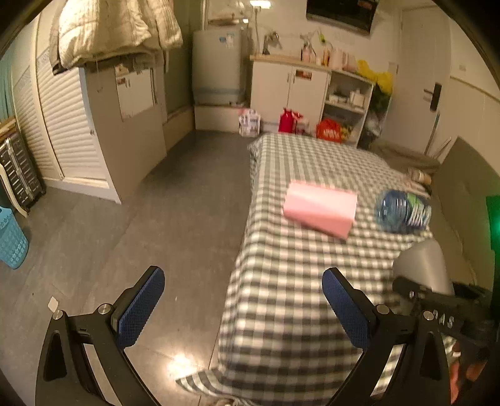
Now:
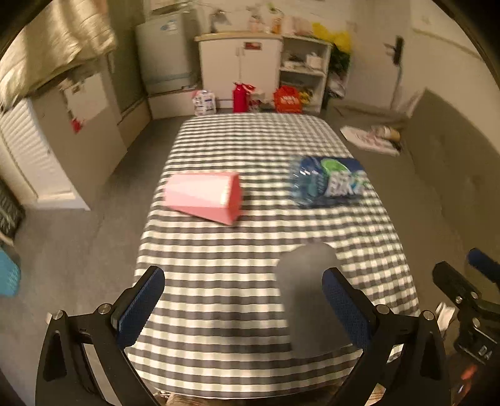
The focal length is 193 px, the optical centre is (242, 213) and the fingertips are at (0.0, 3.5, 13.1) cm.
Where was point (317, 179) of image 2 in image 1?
[406, 208]
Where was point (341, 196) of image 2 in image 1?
[414, 226]
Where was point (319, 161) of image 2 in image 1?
[406, 194]
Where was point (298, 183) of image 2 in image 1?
[386, 211]
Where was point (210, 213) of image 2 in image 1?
[332, 224]
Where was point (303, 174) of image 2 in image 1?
[395, 203]
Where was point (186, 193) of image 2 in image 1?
[312, 202]
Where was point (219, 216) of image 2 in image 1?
[340, 228]
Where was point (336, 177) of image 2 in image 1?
[416, 209]
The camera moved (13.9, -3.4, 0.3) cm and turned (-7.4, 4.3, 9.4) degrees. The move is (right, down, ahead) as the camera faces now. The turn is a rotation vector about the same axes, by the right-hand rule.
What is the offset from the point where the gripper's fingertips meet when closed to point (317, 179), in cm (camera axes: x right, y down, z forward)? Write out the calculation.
Match in image 1: (406, 208)
Lens distortion: too large to triangulate
Estimated depth ≈ 23.6 cm
Right of the camera ≈ 9.9 cm
Down from the camera ≈ -4.5 cm
From the fingertips = (right, down, depth) − fingertips = (9.9, -4.5, 23.6) − (0.0, 3.5, 13.1) = (9.9, -8.0, 10.5) cm
Between the fingers? no
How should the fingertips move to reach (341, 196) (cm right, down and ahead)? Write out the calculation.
Match in image 1: (414, 226)
Lens distortion: too large to triangulate
Estimated depth ≈ 25.6 cm
Right of the camera ≈ 14.6 cm
Down from the camera ≈ -2.4 cm
From the fingertips = (right, down, depth) − fingertips = (14.6, -2.4, 25.6) − (0.0, 3.5, 13.1) = (14.6, -5.9, 12.5) cm
Between the fingers? no
